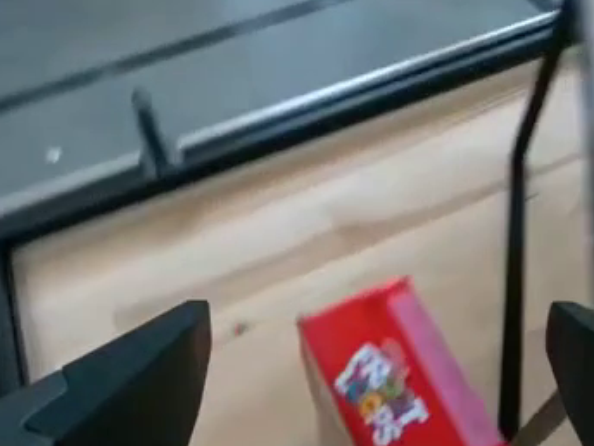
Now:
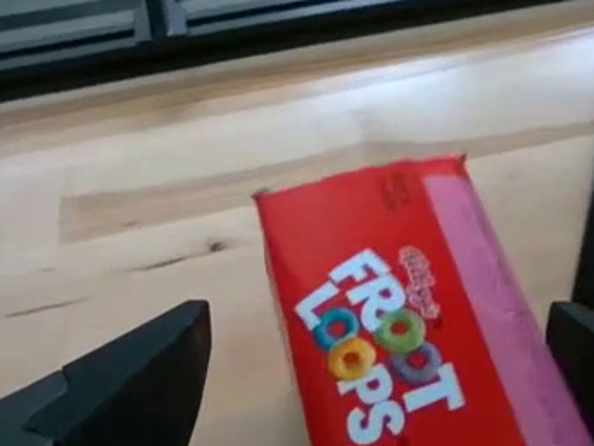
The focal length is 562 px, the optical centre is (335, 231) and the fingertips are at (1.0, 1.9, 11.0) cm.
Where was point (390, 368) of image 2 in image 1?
[390, 405]
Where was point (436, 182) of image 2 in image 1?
[395, 299]
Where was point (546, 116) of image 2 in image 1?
[468, 182]
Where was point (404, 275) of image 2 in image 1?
[389, 354]
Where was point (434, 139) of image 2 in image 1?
[386, 216]
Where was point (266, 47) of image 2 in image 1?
[248, 162]
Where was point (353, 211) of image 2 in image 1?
[355, 322]
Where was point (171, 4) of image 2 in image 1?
[167, 139]
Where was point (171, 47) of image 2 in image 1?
[174, 176]
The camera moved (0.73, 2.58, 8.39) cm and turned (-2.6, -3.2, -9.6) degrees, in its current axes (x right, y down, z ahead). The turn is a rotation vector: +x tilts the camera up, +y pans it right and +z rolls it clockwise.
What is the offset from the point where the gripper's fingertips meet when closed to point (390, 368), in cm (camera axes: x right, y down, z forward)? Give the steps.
Match in image 1: (390, 405)
Lens distortion: small, but the point shifts too little to triangulate reliably
Depth by eye ~ 8.4 cm
Right of the camera = (x - centre x) * depth / focal length = (390 - 335) * 8.4 / 562 = 0.8 cm
Down from the camera = (y - centre y) * depth / focal length = (368 - 231) * 8.4 / 562 = 2.0 cm
From the fingertips = (right, down, depth) - fingertips = (0.8, 2.0, 8.4) - (1.0, 1.9, 11.0) = (-0.2, 0.1, -2.6) cm
Between the fingers? yes
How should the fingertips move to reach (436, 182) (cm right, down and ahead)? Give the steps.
Match in image 1: (395, 299)
Lens distortion: small
Corrected for the turn = (395, 299) rotated by (2.6, 3.2, 9.6) degrees = (416, 285)
Shift in y = 285 - 182 = 103 px
Pixels from centre = 285 - 231 = 54 px
Depth = (focal length * move down - pixels from centre * move ahead) / shift = (562 * 2.58 - 54 * 8.39) / 103 = (1449.96 - 453.06) / 103 = 996.9 / 103 = 9.7 cm
Right of the camera = (x - centre x) * depth / focal length = (436 - 335) * 9.7 / 562 = 1.7 cm
Down from the camera = (y - centre y) * depth / focal length = (182 - 231) * 9.7 / 562 = -0.8 cm
From the fingertips = (right, down, depth) - fingertips = (1.7, -0.8, 9.7) - (1.0, 1.9, 11.0) = (0.7, -2.7, -1.3) cm
Between the fingers? no
